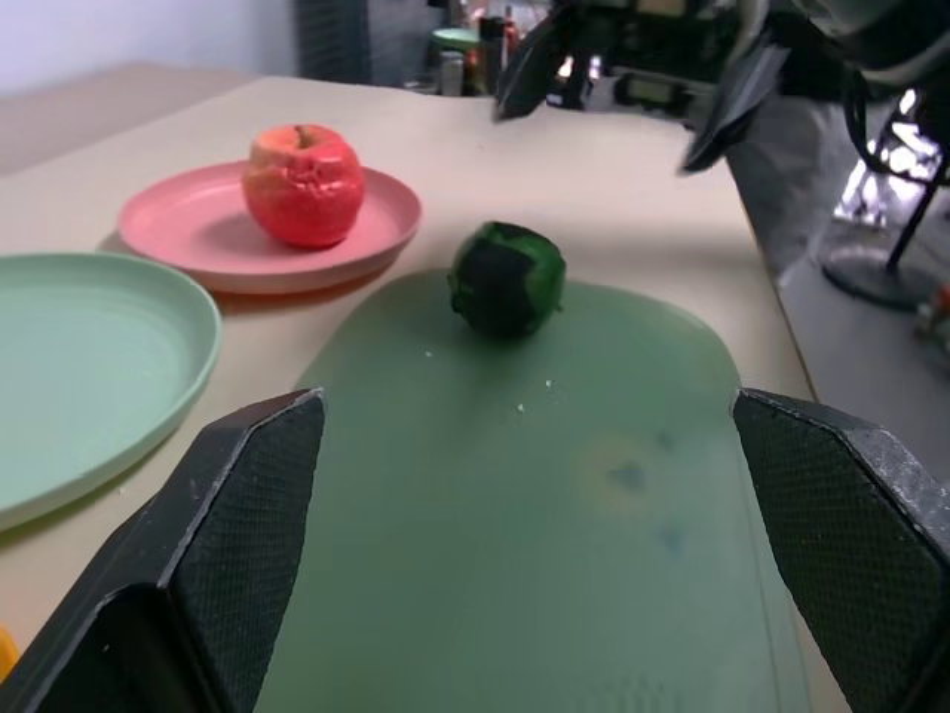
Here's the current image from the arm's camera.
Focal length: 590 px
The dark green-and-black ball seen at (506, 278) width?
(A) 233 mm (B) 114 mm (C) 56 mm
(C) 56 mm
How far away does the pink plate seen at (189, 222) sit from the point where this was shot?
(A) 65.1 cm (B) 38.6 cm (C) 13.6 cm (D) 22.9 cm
(B) 38.6 cm
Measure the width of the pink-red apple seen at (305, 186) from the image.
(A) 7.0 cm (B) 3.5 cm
(A) 7.0 cm
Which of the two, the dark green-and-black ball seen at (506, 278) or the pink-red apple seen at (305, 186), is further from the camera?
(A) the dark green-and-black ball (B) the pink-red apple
(B) the pink-red apple
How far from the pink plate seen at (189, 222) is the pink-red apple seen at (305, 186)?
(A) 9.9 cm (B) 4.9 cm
(A) 9.9 cm
